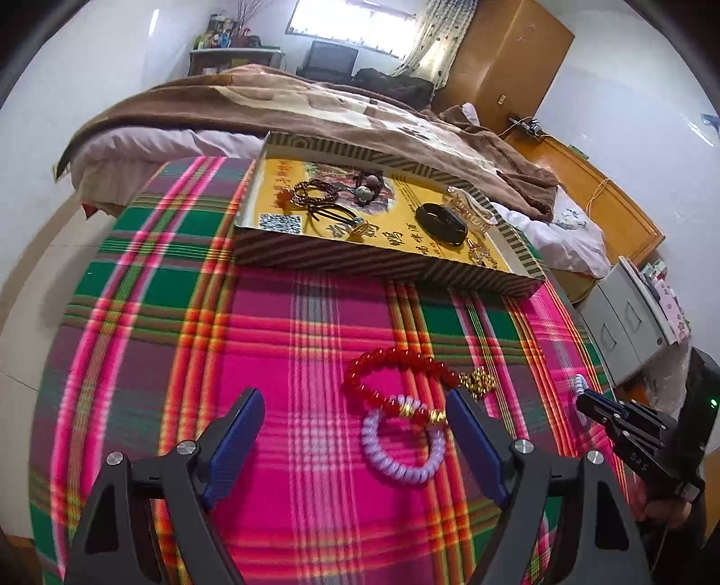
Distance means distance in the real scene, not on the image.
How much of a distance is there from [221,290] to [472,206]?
0.293 meters

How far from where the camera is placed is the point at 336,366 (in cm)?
16.7

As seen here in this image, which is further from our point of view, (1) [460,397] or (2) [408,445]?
(2) [408,445]

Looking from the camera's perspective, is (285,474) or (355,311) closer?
(285,474)

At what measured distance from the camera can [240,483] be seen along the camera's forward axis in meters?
0.108

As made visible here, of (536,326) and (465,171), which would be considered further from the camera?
(465,171)

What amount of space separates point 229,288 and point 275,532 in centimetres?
15.2

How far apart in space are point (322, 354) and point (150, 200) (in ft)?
0.774

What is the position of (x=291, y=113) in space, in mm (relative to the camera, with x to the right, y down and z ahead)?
(-181, -562, 605)

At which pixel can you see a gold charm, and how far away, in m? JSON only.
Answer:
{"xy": [479, 381], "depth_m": 0.189}

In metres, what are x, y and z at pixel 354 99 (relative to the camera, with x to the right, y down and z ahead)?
(-0.013, -1.163, 1.156)

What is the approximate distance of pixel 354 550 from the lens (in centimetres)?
10.2

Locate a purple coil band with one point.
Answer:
[403,443]

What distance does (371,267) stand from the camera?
0.696 feet

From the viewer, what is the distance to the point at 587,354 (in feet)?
0.909

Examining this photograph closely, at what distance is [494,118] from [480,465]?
232.5 cm

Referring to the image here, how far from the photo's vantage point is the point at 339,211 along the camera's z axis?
264 mm

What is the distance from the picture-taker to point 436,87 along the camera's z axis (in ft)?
5.950

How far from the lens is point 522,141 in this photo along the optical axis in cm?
149.6
